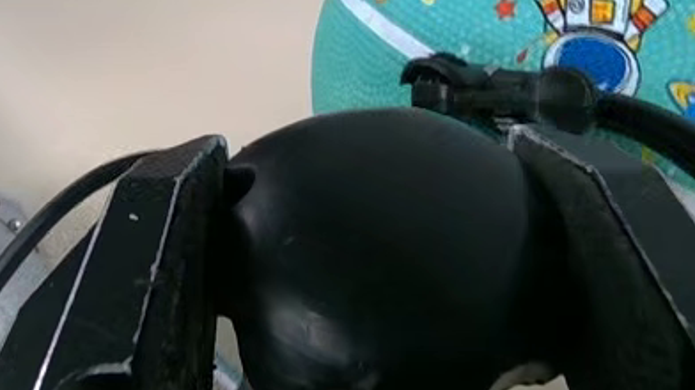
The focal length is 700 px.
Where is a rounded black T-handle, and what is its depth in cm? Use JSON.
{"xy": [385, 298], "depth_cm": 7.2}
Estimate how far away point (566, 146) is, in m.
0.085
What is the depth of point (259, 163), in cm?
9.2
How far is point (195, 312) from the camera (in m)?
0.076
